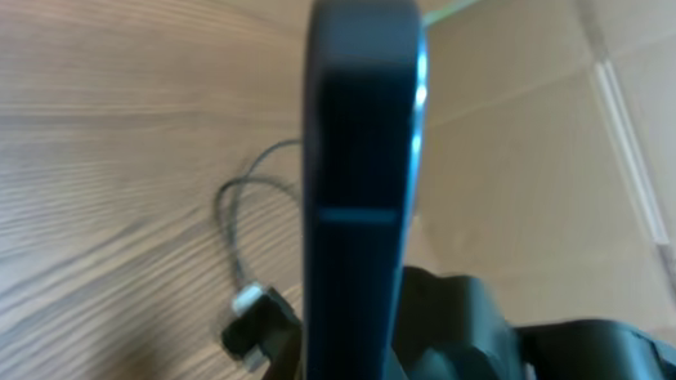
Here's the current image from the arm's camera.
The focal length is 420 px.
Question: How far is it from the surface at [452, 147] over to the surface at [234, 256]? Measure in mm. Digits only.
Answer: 699

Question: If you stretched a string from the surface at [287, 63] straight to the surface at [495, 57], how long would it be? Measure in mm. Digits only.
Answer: 510

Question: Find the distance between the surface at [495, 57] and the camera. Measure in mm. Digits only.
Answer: 933

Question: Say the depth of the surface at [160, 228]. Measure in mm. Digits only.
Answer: 353

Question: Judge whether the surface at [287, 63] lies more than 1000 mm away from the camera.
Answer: No

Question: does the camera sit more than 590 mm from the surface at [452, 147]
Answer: Yes

